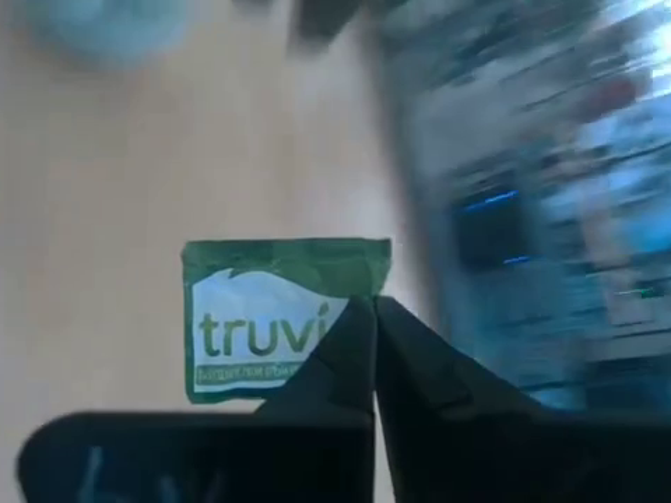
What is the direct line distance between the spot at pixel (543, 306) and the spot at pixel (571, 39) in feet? 5.3
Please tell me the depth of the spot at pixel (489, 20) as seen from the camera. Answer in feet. 9.9
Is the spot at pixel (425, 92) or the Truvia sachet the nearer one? Truvia sachet
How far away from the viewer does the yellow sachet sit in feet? not in this picture
